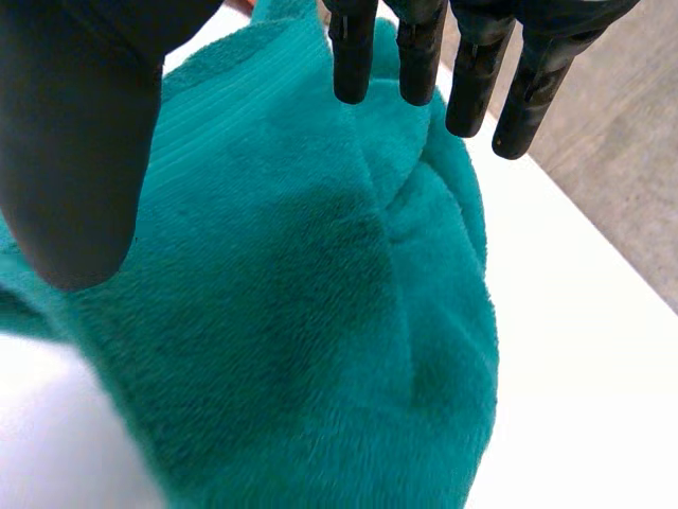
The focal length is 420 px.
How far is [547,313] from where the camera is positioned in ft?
1.158

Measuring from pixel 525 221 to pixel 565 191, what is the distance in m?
0.242

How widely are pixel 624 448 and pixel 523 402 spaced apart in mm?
97

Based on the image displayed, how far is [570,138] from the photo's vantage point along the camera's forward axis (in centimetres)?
63.4

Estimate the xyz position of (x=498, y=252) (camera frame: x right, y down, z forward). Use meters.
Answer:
(0.147, 0.002, 0.374)

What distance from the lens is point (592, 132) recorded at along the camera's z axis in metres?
0.612

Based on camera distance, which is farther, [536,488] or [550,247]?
[550,247]

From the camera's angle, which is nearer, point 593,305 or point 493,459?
point 493,459

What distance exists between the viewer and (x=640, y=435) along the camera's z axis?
31.1 centimetres

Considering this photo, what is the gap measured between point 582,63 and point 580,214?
224mm

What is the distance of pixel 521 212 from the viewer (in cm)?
47.5

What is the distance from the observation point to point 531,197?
1.745ft

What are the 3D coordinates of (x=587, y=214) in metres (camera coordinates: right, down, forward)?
(0.383, -0.055, 0.629)

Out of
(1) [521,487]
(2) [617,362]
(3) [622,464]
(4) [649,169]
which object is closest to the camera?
(1) [521,487]

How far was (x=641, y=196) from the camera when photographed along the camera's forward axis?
57.9 cm

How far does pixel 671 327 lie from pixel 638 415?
0.259 m

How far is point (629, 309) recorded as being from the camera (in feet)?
1.544

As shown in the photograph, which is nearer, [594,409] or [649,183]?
[594,409]

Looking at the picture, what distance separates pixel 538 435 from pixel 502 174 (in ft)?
1.167

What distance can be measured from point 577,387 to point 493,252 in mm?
124

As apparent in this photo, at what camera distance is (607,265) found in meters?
0.532

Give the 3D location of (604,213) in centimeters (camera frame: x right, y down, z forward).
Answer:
(39.9, -5.5, 61.4)

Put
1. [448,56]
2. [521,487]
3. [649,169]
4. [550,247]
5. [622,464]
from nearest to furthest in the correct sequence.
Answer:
[521,487] < [622,464] < [550,247] < [649,169] < [448,56]
